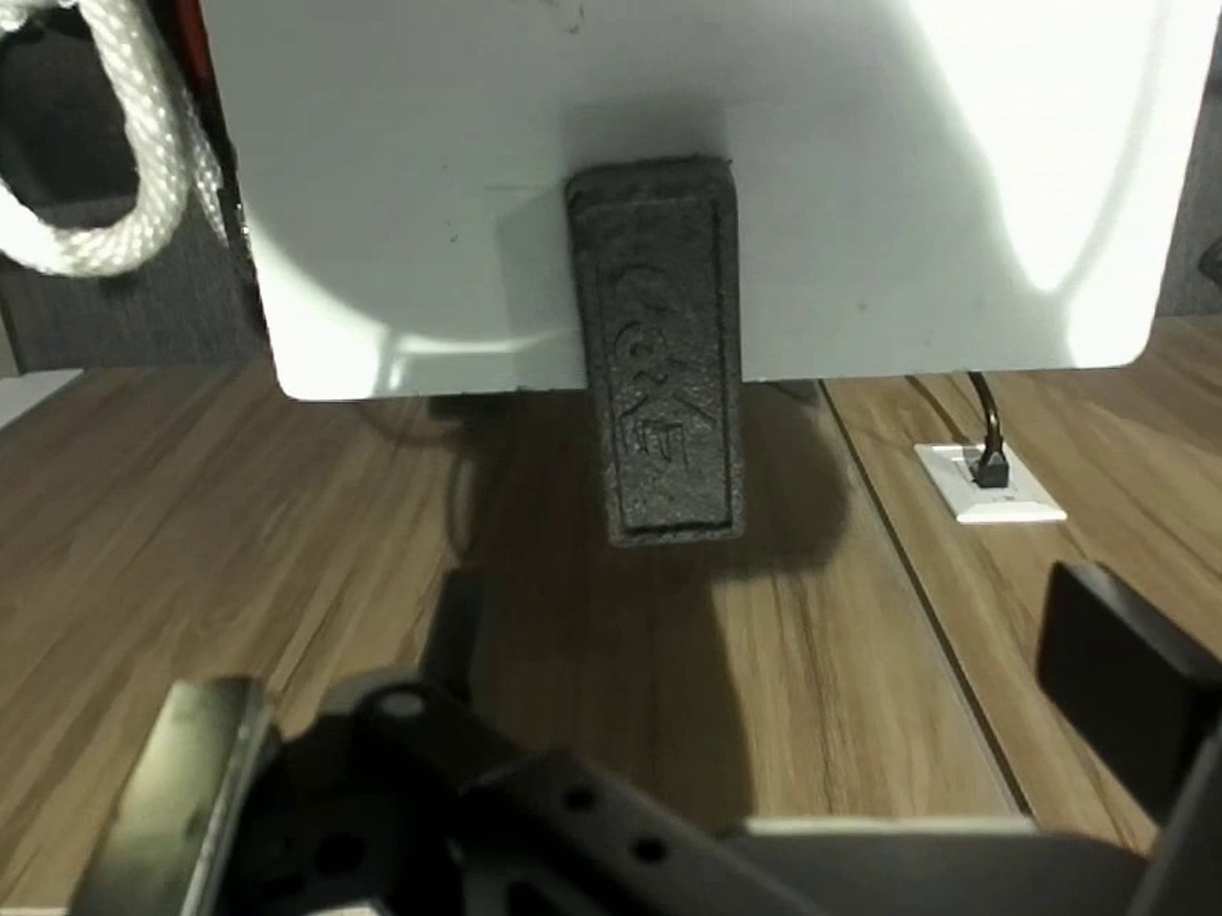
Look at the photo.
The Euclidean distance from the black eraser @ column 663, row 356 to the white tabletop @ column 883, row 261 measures 8.0 centimetres.
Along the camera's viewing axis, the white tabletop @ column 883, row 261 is 32.3 centimetres out.
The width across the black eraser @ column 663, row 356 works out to 4.7 centimetres.
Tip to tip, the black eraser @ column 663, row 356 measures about 12.0 centimetres.
